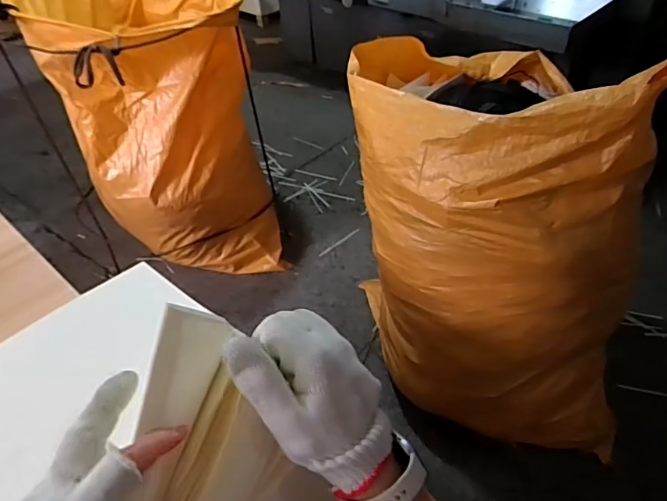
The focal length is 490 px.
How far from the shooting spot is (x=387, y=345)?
5.056 feet

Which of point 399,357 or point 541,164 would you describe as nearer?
point 541,164

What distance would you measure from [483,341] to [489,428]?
1.156 ft

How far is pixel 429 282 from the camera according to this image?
123.8 cm

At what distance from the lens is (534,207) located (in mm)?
1069

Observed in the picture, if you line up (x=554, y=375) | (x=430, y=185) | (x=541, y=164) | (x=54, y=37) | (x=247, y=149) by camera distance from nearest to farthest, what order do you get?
(x=541, y=164) → (x=430, y=185) → (x=554, y=375) → (x=54, y=37) → (x=247, y=149)

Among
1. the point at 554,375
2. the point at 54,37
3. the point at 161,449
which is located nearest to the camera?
the point at 161,449

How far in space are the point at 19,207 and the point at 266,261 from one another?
1.254 metres

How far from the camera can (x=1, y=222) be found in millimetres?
1116

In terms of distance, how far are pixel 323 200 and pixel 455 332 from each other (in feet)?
4.250

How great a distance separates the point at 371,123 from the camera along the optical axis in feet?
4.085

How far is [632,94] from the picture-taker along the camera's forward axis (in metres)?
0.879

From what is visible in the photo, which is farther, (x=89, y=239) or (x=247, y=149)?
(x=89, y=239)

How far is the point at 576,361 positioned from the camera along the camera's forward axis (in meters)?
1.351

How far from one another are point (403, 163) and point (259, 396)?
3.046ft

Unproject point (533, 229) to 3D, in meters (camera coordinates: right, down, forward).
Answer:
(0.448, -0.048, 1.071)

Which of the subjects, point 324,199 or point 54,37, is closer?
point 54,37

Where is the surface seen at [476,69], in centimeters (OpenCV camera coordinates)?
(43.6, -55.2, 147.2)

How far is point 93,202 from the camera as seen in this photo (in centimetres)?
205.9

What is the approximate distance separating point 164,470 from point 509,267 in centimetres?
98.3

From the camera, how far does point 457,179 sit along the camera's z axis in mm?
1086

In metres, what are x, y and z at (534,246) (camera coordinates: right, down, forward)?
(0.462, -0.008, 1.097)

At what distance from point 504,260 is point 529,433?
651 millimetres
